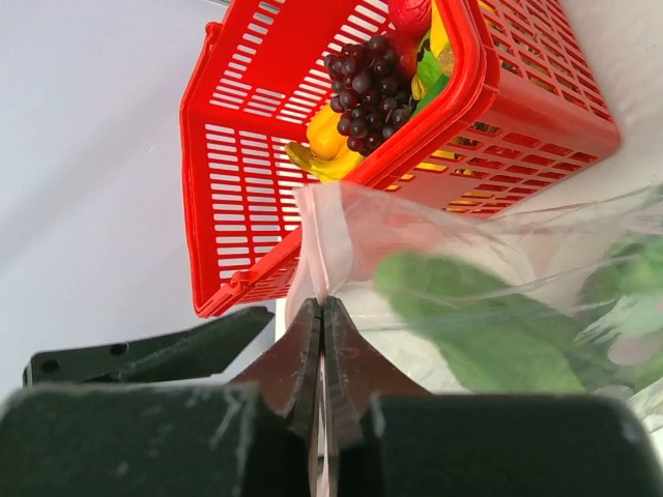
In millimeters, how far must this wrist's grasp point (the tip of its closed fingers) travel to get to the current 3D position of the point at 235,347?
134

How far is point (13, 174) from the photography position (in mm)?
713

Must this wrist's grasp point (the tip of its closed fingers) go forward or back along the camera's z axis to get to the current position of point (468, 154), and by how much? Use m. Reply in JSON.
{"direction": "forward", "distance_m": 0.156}

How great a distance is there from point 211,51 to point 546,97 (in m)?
0.409

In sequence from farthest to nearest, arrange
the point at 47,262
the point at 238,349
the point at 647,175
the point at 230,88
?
the point at 47,262, the point at 230,88, the point at 647,175, the point at 238,349

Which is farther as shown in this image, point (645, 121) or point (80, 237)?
point (80, 237)

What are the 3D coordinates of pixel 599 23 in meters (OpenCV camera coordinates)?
(0.236, -0.199, 0.402)

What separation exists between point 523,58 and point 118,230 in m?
0.705

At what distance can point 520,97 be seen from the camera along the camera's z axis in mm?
263

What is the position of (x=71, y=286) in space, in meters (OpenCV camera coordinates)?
(-0.445, 0.064, 0.763)

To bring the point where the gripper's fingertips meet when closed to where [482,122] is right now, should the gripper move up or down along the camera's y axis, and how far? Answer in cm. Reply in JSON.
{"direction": "up", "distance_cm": 9.5}

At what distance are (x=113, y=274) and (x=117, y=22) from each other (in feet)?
1.409

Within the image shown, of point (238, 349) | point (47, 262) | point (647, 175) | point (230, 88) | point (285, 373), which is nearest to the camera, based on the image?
point (285, 373)

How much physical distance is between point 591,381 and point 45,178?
31.57 inches

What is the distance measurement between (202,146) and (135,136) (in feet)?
0.797

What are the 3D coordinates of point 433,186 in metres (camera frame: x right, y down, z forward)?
(0.076, -0.047, 0.343)

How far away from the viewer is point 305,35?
541 mm

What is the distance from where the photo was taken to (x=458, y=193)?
373 millimetres

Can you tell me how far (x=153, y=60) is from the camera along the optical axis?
0.782 meters

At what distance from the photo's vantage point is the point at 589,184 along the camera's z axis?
15.82 inches

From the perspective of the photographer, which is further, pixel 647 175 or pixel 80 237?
pixel 80 237

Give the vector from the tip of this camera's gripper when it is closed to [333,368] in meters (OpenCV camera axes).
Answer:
(0.005, 0.006, -0.058)

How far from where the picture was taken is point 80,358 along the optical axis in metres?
0.237

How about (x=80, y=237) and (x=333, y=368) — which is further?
(x=80, y=237)

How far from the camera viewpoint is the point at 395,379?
0.083 m

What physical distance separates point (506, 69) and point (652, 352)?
0.685 ft

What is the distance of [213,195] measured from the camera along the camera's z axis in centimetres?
60.2
